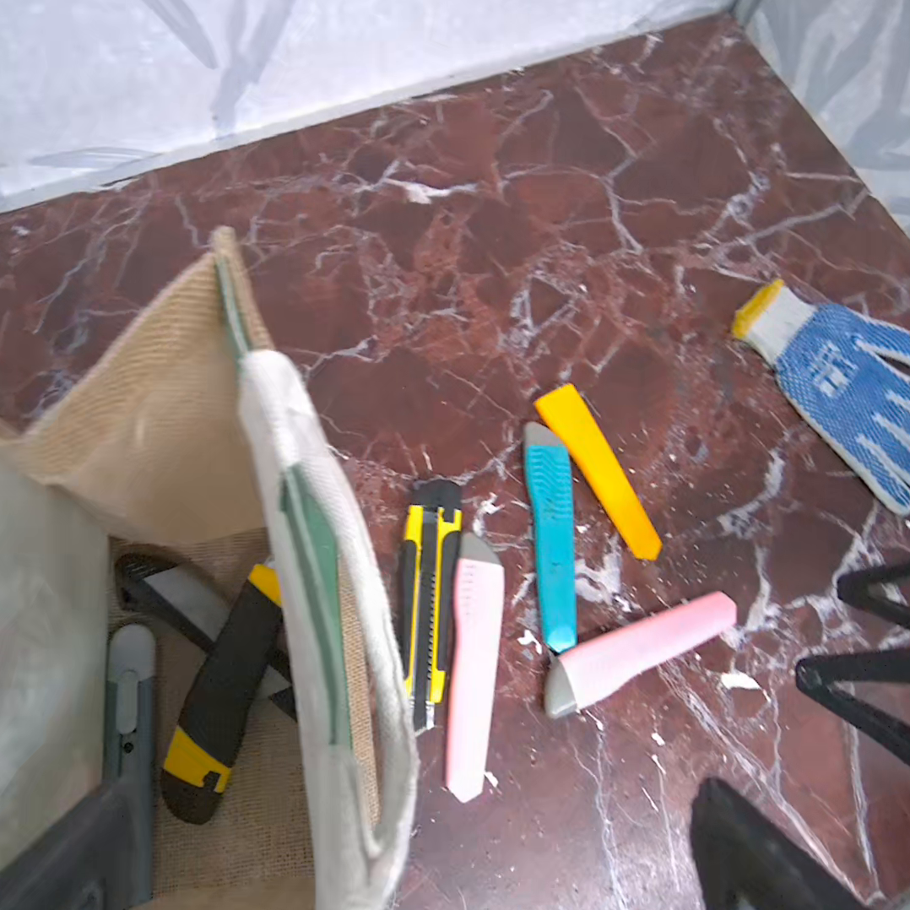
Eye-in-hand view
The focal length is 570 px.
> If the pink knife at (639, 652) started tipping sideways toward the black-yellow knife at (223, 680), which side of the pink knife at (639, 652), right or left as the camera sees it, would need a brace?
Left.
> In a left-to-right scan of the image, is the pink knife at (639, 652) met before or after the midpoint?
After.
